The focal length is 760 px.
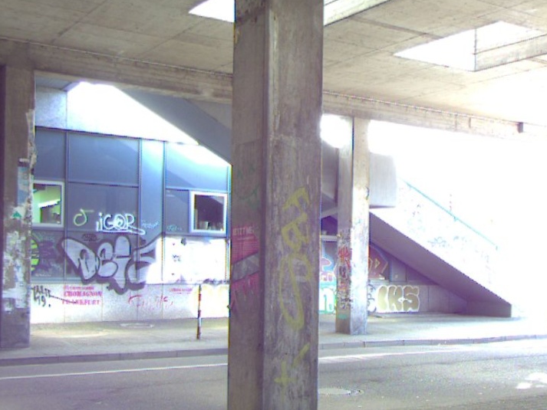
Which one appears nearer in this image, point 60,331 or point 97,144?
point 60,331

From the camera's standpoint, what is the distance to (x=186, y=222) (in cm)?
1793

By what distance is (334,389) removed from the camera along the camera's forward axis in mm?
8417

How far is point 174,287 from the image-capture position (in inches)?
698

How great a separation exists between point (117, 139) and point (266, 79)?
12.3 meters

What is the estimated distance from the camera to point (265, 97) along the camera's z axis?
5264 mm

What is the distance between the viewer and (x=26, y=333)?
13.4 m

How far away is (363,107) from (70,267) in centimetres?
715

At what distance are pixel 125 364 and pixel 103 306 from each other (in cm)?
639

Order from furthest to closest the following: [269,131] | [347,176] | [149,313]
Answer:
[149,313] > [347,176] > [269,131]

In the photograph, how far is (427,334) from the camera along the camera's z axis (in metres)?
15.6

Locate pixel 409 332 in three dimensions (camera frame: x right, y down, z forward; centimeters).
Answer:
(276, 252, 1531)

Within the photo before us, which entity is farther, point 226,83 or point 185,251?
point 185,251

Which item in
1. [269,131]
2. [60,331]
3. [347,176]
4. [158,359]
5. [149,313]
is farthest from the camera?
[149,313]

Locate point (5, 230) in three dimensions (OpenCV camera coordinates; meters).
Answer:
(-4.35, 0.40, 12.20)

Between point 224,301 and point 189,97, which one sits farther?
point 189,97

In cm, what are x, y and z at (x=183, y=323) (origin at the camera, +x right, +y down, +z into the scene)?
(-194, 245, 1617)

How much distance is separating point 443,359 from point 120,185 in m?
8.86

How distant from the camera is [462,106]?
17.7 meters

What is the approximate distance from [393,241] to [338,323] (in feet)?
15.9

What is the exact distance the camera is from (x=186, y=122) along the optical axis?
16.0m

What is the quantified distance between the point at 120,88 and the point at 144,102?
548 millimetres

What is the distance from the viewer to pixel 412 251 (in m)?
20.4
